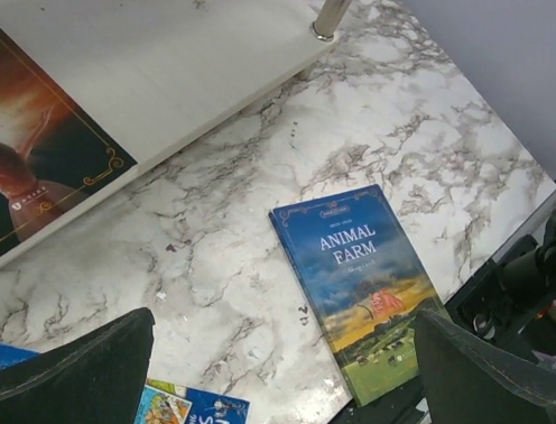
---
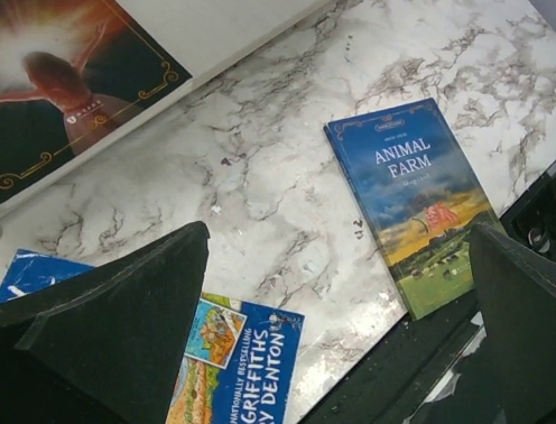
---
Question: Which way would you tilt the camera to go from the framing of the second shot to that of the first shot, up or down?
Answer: Up

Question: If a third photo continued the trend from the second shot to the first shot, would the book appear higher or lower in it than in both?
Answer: Lower

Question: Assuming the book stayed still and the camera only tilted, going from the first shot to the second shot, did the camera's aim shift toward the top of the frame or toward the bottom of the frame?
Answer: Toward the bottom of the frame

